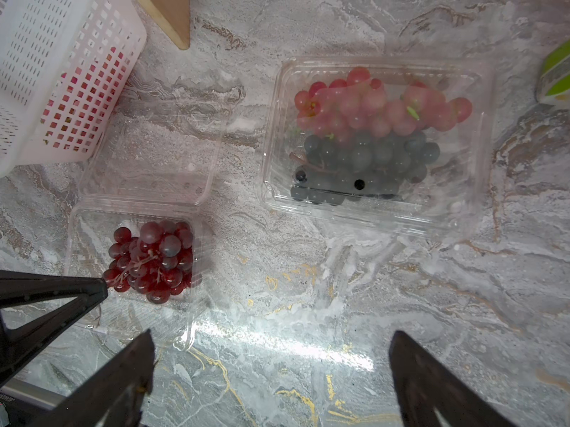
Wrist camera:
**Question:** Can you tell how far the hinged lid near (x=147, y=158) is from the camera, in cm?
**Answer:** Looks like 31.0 centimetres.

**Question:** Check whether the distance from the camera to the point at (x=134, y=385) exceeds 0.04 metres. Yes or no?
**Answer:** Yes.

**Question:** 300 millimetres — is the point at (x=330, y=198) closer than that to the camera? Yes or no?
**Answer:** Yes.

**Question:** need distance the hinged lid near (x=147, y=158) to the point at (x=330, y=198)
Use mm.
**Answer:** About 246 millimetres, straight-line.

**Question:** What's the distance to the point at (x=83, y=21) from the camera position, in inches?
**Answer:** Estimated at 8.3 inches.

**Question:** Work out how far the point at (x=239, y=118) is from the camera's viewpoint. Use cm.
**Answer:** Roughly 28.9 centimetres from the viewpoint.

